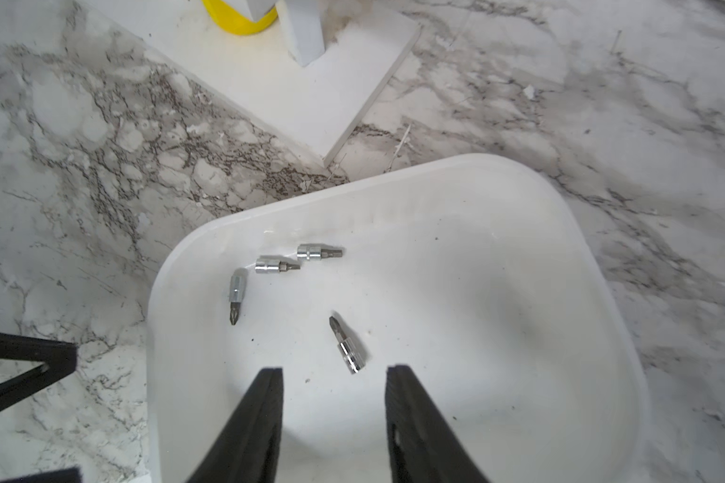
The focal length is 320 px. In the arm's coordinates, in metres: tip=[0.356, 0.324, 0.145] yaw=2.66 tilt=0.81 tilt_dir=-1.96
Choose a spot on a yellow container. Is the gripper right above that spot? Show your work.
Yellow container: at (231, 21)
Going straight down, the gripper lands at: (346, 354)
Offset right in the image ≈ -0.098 m
Offset up in the image ≈ 0.252 m
Image right, in the arm's axes = (cos(yaw), sin(yaw)) = (cos(2.66), sin(2.66)) = (-0.886, 0.463)
Image up, in the arm's axes = (-sin(yaw), cos(yaw)) = (-0.463, -0.886)
Move = offset right · image right + offset up · image up = -0.098 · (-0.886, 0.463) + 0.252 · (-0.463, -0.886) = (-0.030, -0.269) m
Goal = tip + move = (0.356, 0.324) + (-0.030, -0.269) = (0.326, 0.055) m
Distance to move = √((-0.030)² + (-0.269)²) = 0.271 m
Lined up (within 0.02 m)? 0.271 ≥ 0.02, so no
